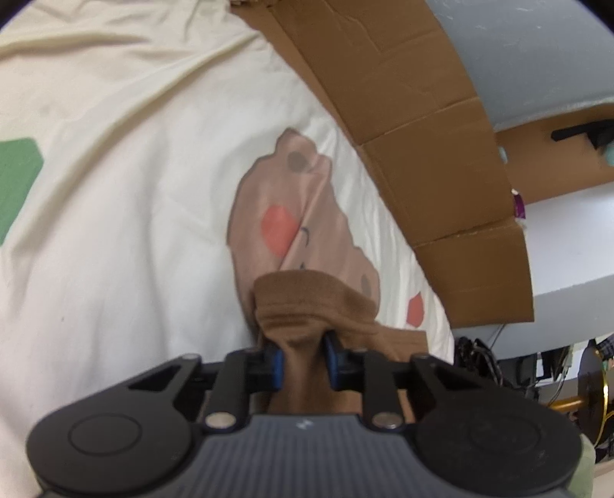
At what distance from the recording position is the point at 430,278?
48.8cm

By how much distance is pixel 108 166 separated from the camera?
10.0 centimetres

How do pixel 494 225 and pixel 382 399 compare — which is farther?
pixel 494 225

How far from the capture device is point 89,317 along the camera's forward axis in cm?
8.6

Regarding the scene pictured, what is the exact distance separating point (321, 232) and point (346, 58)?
0.321 m

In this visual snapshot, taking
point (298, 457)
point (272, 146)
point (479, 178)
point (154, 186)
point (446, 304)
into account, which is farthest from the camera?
point (446, 304)

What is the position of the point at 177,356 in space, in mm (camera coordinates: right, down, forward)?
(-61, 45, 118)

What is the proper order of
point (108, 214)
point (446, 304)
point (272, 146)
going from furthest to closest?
point (446, 304) → point (272, 146) → point (108, 214)

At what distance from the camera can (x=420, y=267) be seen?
437mm

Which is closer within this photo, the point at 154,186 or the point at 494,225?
the point at 154,186

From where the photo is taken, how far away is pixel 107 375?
0.289ft

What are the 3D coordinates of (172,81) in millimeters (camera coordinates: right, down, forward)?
(-82, -111, 132)

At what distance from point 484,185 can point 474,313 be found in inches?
9.99

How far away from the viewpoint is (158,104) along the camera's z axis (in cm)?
12.5

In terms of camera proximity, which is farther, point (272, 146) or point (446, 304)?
point (446, 304)

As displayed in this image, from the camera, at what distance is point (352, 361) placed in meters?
0.101

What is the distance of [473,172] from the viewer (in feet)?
1.196

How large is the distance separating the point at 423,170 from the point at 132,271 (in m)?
0.419

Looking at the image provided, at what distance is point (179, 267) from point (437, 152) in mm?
401

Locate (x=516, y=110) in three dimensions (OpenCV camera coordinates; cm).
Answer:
(35.3, -25.4, 31.9)

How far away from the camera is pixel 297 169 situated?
215mm

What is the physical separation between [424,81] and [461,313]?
1.404ft

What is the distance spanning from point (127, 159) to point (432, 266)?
486 millimetres
